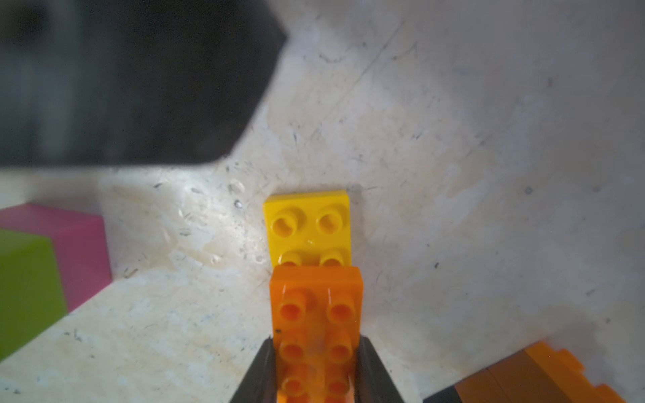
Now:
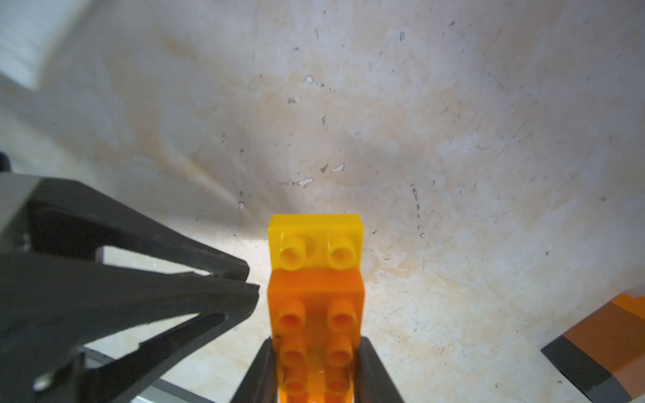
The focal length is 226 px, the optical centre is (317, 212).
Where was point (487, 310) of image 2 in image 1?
hidden
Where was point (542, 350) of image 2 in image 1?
[424, 400]
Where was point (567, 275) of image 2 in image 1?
[466, 303]
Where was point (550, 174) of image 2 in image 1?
[446, 132]
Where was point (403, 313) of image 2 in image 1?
[222, 322]
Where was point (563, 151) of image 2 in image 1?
[470, 92]
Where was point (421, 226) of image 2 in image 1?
[235, 190]
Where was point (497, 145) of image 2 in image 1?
[355, 59]
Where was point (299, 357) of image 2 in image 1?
moved
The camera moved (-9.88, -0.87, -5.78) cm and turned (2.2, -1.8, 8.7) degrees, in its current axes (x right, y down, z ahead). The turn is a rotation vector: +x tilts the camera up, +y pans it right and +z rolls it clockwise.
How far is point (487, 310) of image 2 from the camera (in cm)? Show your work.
In image 1: hidden, so can't triangulate
Estimated depth ≈ 16.7 cm
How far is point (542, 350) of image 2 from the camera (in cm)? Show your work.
In image 1: (424, 400)
Lens distortion: small, but non-square pixels can throw off triangulation
Estimated depth ≈ 17.6 cm
